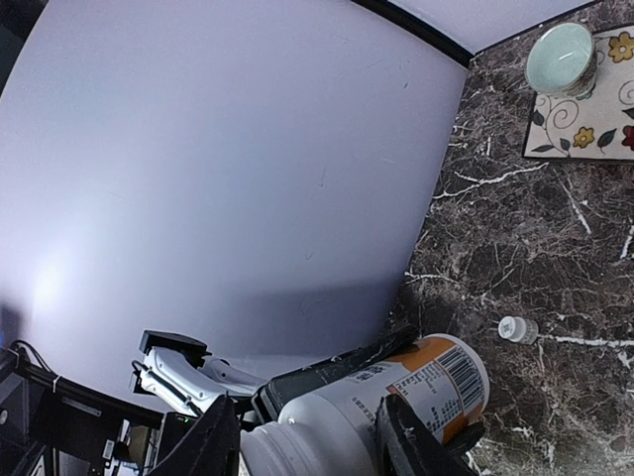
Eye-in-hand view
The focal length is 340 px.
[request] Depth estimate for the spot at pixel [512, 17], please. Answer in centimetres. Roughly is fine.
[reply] It's about 48 centimetres away.
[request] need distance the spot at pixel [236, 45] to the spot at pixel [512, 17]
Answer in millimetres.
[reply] roughly 554 millimetres
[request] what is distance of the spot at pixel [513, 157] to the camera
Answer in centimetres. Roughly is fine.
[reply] Maybe 45 centimetres.
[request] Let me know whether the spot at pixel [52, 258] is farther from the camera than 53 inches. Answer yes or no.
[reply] No.
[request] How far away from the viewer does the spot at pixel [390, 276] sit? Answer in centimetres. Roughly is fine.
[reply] 70 centimetres, roughly.
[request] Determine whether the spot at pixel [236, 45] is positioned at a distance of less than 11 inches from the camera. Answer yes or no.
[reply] No.
